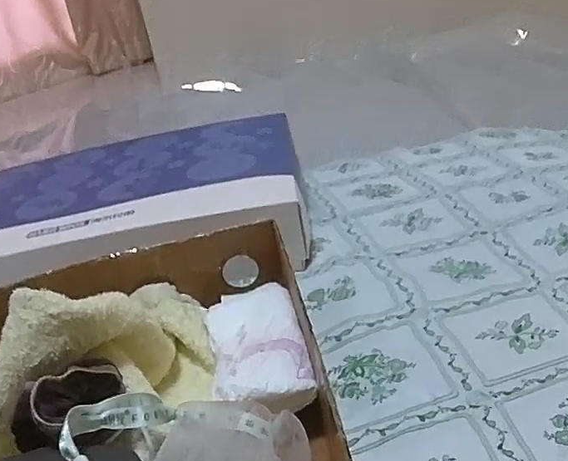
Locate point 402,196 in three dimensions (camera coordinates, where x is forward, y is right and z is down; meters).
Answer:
(0.579, 0.110, -0.035)

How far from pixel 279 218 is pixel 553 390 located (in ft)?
0.760

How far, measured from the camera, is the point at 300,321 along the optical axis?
343mm

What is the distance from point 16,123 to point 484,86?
1.078 m

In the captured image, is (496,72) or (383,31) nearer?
(496,72)

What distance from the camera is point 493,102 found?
85.8 cm

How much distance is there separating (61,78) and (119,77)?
0.369m

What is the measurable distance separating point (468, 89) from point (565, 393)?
2.306 ft

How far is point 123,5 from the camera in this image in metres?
1.833

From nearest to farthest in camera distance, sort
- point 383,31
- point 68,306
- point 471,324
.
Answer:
point 68,306
point 471,324
point 383,31

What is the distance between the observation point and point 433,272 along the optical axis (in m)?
0.444

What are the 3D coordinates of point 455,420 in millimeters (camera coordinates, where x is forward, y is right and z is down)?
(311, 93, 96)

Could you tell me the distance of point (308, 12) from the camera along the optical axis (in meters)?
1.310

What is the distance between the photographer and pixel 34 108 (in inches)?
63.13

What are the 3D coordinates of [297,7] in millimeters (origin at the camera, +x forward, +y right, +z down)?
(1302, 44, -490)

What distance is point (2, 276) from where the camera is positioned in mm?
478

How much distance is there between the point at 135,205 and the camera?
1.658ft

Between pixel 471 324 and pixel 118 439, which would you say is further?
pixel 471 324

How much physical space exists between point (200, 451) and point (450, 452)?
132 mm

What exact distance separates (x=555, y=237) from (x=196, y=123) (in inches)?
24.36

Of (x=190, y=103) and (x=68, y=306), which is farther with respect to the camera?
(x=190, y=103)

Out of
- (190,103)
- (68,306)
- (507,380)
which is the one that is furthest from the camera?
(190,103)

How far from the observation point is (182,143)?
0.656m
